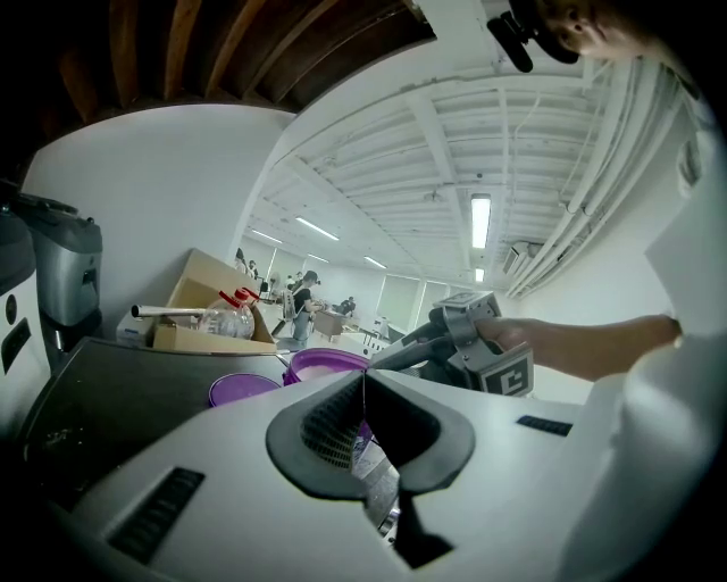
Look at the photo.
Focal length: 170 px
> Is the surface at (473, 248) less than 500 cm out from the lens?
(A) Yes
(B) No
(A)
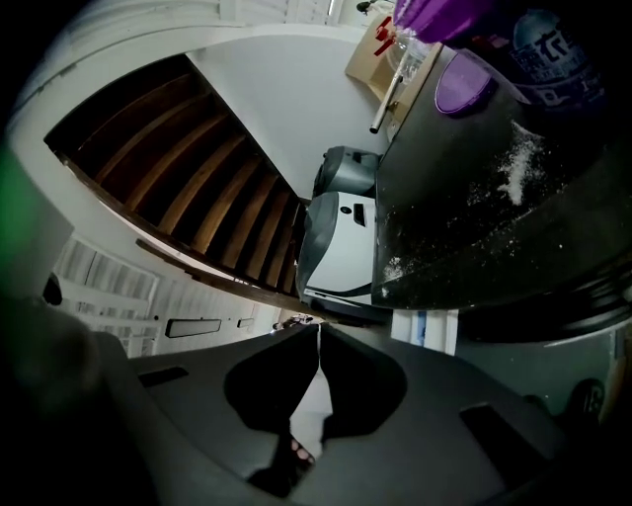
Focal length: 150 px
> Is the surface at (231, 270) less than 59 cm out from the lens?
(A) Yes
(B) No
(B)
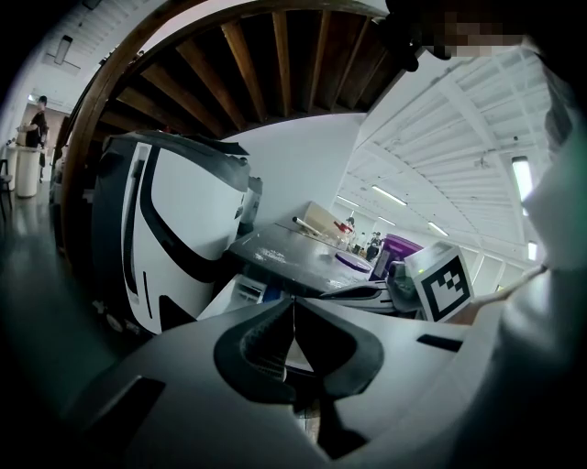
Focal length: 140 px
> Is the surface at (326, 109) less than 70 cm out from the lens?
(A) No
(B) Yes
(A)
